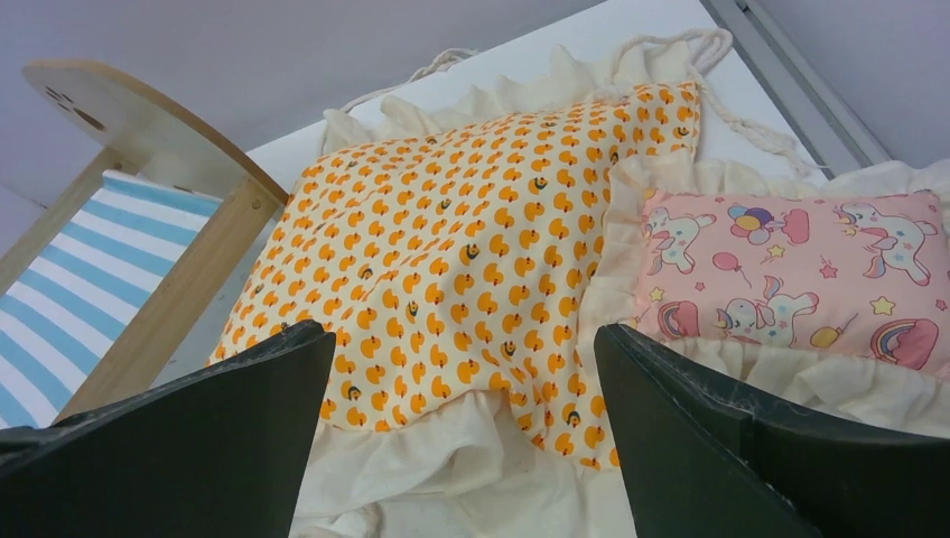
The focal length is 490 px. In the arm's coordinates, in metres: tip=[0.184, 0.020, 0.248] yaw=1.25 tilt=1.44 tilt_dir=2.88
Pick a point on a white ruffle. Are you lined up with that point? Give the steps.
White ruffle: at (868, 391)
Spot straight below the gripper: (598, 466)
Gap right in the picture ≈ 0.171 m
Gap up in the picture ≈ 0.027 m
Picture right, in the arm's axes = (cos(yaw), sin(yaw)) = (cos(1.25), sin(1.25)) = (0.315, 0.949)
Picture up, in the arm's axes = (-sin(yaw), cos(yaw)) = (-0.949, 0.315)
Move = gap right × picture right + gap up × picture up = 0.171 × (0.315, 0.949) + 0.027 × (-0.949, 0.315) = (0.028, 0.171) m
Goal = tip + move = (0.184, 0.020) + (0.028, 0.171) = (0.212, 0.191) m
Distance to move = √(0.028² + 0.171²) = 0.173 m
Lined up (within 0.02 m)? 0.173 ≥ 0.02, so no
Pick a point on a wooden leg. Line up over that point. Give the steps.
Wooden leg: at (127, 370)
Spot straight below the gripper: (598, 466)
Gap right in the picture ≈ -0.399 m
Gap up in the picture ≈ 0.092 m
Picture right, in the arm's axes = (cos(yaw), sin(yaw)) = (cos(1.25), sin(1.25)) = (0.315, 0.949)
Picture up, in the arm's axes = (-sin(yaw), cos(yaw)) = (-0.949, 0.315)
Move = gap right × picture right + gap up × picture up = -0.399 × (0.315, 0.949) + 0.092 × (-0.949, 0.315) = (-0.213, -0.350) m
Goal = tip + move = (0.184, 0.020) + (-0.213, -0.350) = (-0.029, -0.330) m
Distance to move = √((-0.213)² + (-0.350)²) = 0.410 m
Lined up before the move (within 0.02 m)? 0.410 ≥ 0.02, so no
